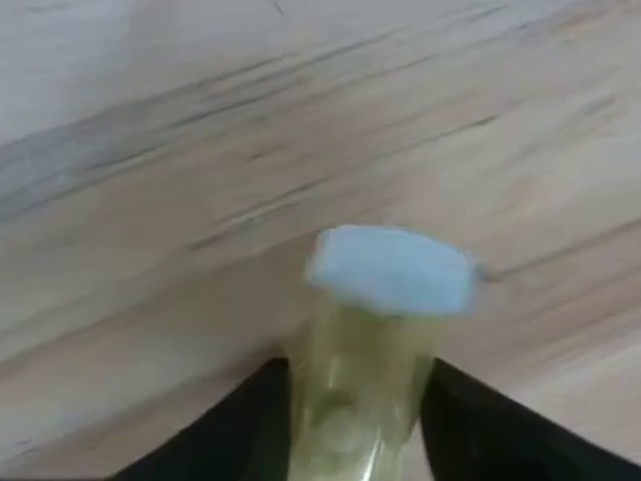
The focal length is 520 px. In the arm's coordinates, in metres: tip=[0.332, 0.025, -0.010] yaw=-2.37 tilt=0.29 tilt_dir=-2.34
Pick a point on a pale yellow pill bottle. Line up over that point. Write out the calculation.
Pale yellow pill bottle: pixel (360, 401)
Going straight down, the gripper lands at: (360, 383)
Offset right in the image ~ -0.005 m
Offset up in the image ~ 0.003 m
Image right, in the arm's axes = (cos(yaw), sin(yaw)) = (cos(-2.37), sin(-2.37)) = (-0.717, -0.697)
Image up, in the arm's axes = (-sin(yaw), cos(yaw)) = (0.697, -0.717)
Move = offset right * image right + offset up * image up = -0.005 * (-0.717, -0.697) + 0.003 * (0.697, -0.717) = (0.006, 0.001) m
Goal = tip + move = (0.332, 0.025) + (0.006, 0.001) = (0.338, 0.026) m
Distance to move = sqrt(0.006**2 + 0.001**2) = 0.006 m
Lined up before moving (within 0.02 m)? 0.006 < 0.02, so yes
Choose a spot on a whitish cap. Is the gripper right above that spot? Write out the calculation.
Whitish cap: pixel (392, 269)
Going straight down, the gripper lands at: (360, 383)
Offset right in the image ~ 0.002 m
Offset up in the image ~ 0.028 m
Image right, in the arm's axes = (cos(yaw), sin(yaw)) = (cos(-2.37), sin(-2.37)) = (-0.717, -0.697)
Image up, in the arm's axes = (-sin(yaw), cos(yaw)) = (0.697, -0.717)
Move = offset right * image right + offset up * image up = 0.002 * (-0.717, -0.697) + 0.028 * (0.697, -0.717) = (0.018, -0.021) m
Goal = tip + move = (0.332, 0.025) + (0.018, -0.021) = (0.350, 0.004) m
Distance to move = sqrt(0.018**2 + (-0.021)**2) = 0.028 m
Lined up (within 0.02 m)? 0.028 >= 0.02, so no
